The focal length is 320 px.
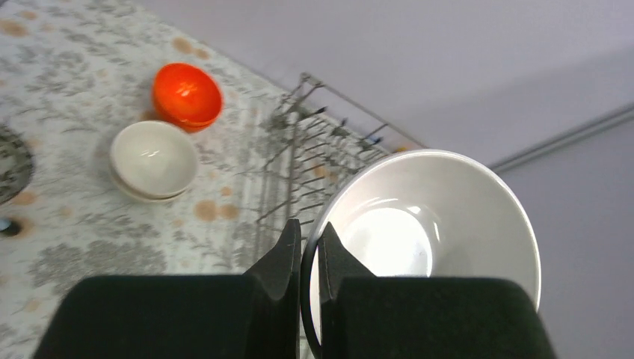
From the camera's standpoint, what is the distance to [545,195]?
85.8 centimetres

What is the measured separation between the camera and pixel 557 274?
777 millimetres

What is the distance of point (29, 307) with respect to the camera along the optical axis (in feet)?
1.230

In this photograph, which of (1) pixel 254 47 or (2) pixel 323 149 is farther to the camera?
(2) pixel 323 149

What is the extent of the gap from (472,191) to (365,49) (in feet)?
1.955

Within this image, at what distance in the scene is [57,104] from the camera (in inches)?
18.68

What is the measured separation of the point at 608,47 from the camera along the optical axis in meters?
0.628

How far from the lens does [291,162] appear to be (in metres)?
0.660

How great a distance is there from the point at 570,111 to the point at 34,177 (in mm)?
1068

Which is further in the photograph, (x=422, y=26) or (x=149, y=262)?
(x=422, y=26)

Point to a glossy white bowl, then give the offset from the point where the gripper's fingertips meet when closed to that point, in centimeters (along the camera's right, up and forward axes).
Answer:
(448, 224), offset (7.0, -0.3, 1.7)

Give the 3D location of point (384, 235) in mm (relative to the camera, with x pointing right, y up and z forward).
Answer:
(34, -27, 165)

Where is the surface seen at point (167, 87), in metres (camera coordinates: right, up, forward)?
(-0.246, 0.155, 0.520)

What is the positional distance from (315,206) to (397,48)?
0.374 metres

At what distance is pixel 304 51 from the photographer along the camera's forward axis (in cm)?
68.7

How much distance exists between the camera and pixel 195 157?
0.484 meters

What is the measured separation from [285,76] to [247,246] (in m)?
0.408

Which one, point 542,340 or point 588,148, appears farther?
point 588,148
